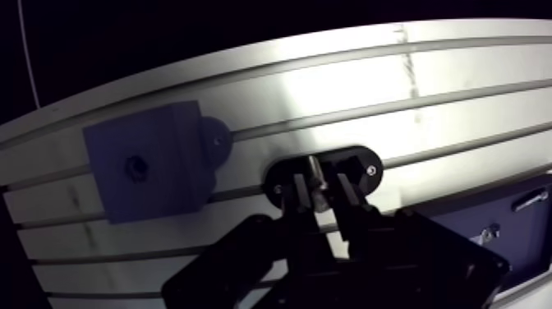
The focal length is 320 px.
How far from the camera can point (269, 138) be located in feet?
0.879

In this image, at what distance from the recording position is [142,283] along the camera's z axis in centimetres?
30.3

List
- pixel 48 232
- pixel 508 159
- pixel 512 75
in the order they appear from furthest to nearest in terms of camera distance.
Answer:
pixel 48 232 → pixel 508 159 → pixel 512 75

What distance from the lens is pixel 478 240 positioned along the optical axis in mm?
277

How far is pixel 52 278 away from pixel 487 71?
54.5 cm

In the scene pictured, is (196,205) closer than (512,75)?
Yes

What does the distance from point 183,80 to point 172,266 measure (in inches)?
7.20

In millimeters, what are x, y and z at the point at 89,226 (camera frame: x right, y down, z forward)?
(-184, 73, 292)

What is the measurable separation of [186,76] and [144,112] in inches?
2.96

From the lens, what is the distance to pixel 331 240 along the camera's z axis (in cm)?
28.8

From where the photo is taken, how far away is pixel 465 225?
0.897ft

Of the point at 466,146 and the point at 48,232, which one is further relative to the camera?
the point at 48,232

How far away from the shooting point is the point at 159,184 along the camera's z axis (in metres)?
0.206

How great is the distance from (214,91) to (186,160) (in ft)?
0.269

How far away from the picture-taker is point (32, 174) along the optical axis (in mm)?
282

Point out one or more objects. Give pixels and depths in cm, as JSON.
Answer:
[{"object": "shiny bolt", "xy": [315, 174], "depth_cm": 18.6}, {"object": "blue block", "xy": [168, 136], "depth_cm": 19.8}]

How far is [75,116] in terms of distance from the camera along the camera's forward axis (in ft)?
0.894

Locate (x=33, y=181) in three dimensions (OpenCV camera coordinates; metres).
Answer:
(-0.263, 0.027, 0.289)
